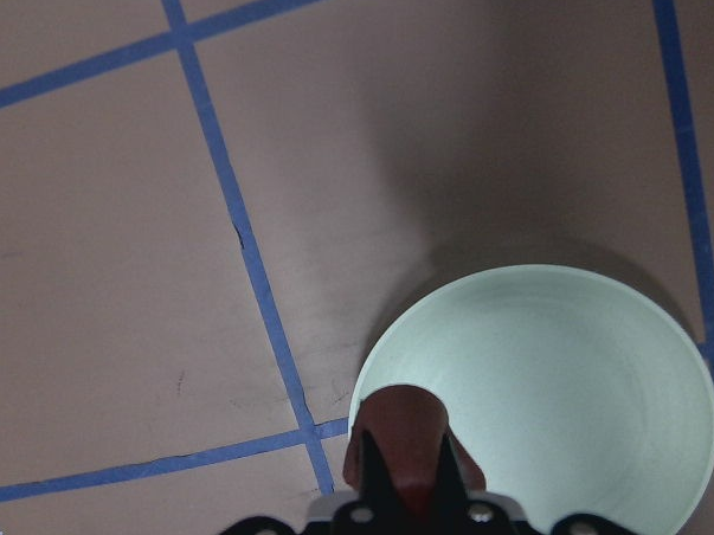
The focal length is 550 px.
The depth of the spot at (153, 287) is 331 mm.
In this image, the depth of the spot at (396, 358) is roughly 314 mm.
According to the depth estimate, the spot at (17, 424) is 362 mm from the camera.
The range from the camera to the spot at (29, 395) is 356 mm.
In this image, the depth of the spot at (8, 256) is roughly 337 mm.
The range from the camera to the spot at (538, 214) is 298 mm.
